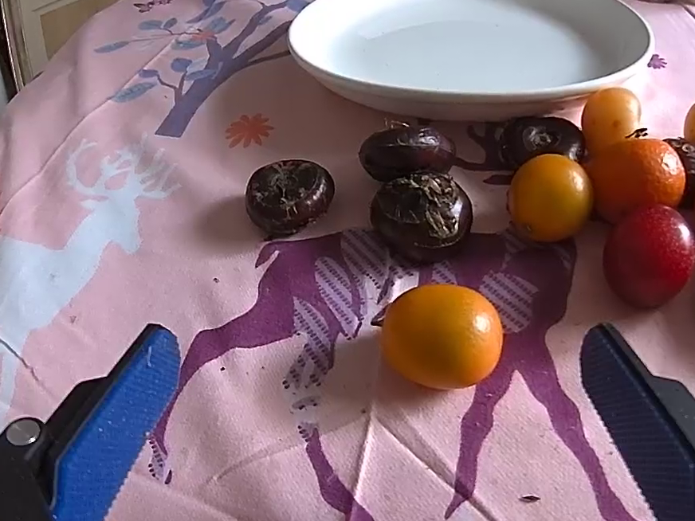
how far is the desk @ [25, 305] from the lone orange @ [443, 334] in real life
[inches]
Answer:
Roughly 8.2 in.
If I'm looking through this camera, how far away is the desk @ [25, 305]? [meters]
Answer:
Depth: 0.199 m.
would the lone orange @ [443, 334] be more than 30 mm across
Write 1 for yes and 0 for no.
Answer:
1
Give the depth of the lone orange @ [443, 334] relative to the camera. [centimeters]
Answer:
Roughly 14.7 cm from the viewpoint.
